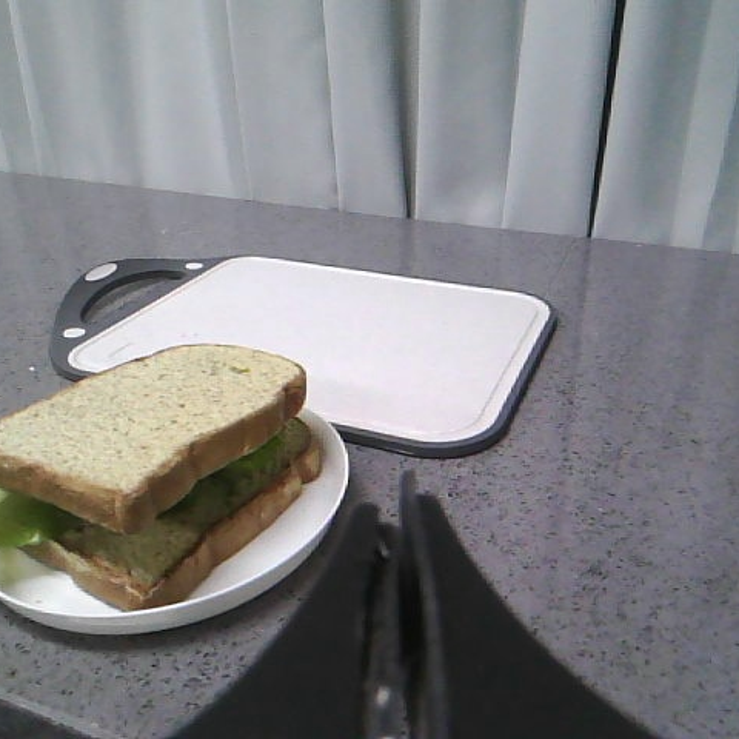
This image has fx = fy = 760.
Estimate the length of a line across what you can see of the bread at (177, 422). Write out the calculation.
Physical size ≈ 13.8 cm
Edge pixels: (26, 493), (300, 366)
Size in the image = √((300 − 26)² + (493 − 366)²) = 302 px
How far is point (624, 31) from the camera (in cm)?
67.9
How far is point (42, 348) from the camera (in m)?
0.55
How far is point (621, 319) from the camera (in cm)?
59.4
